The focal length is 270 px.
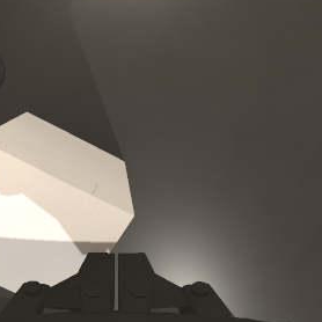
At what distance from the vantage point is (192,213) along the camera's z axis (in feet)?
0.482

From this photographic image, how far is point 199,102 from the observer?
0.128m

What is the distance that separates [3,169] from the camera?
70 millimetres

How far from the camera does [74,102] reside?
0.117 m

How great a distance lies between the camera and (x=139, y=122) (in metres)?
0.126

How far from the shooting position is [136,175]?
0.134 meters

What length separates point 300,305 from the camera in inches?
7.95

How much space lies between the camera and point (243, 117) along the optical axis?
13.5 cm
